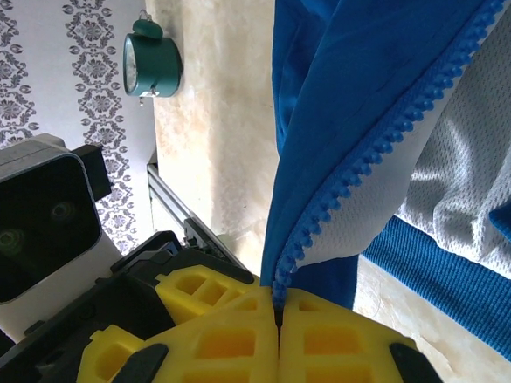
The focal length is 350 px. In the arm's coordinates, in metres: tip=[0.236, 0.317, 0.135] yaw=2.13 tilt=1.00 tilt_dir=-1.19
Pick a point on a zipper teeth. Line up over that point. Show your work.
Zipper teeth: at (300, 241)
Going straight down, the gripper lands at: (481, 216)
Gap right in the picture ≈ 0.010 m (as if seen from straight overhead; perspective puts the point's pixel left of the landing spot)
Gap up in the picture ≈ 0.025 m (as if seen from straight overhead; perspective puts the point's pixel below the landing spot)
Picture right, in the arm's axes = (cos(yaw), sin(yaw)) = (cos(2.13), sin(2.13)) = (-0.531, 0.848)
Picture up, in the arm's axes = (-sin(yaw), cos(yaw)) = (-0.848, -0.531)
Move = gap right * picture right + gap up * picture up = 0.010 * (-0.531, 0.848) + 0.025 * (-0.848, -0.531) = (-0.027, -0.005) m
New position = tip + move = (0.236, 0.317) + (-0.027, -0.005) = (0.209, 0.312) m
Distance to move = sqrt((-0.027)^2 + (-0.005)^2) = 0.027 m
Already lined up (within 0.02 m)? 0.027 >= 0.02, so no
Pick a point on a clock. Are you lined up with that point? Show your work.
Clock: at (152, 66)
Going straight down, the gripper lands at: (481, 216)
Gap right in the picture ≈ -0.383 m
Gap up in the picture ≈ 0.069 m
Picture right, in the arm's axes = (cos(yaw), sin(yaw)) = (cos(2.13), sin(2.13)) = (-0.531, 0.848)
Picture up, in the arm's axes = (-sin(yaw), cos(yaw)) = (-0.848, -0.531)
Move = gap right * picture right + gap up * picture up = -0.383 * (-0.531, 0.848) + 0.069 * (-0.848, -0.531) = (0.145, -0.361) m
New position = tip + move = (0.236, 0.317) + (0.145, -0.361) = (0.381, -0.044) m
Distance to move = sqrt(0.145^2 + (-0.361)^2) = 0.389 m
Lined up (within 0.02 m)? 0.389 >= 0.02, so no
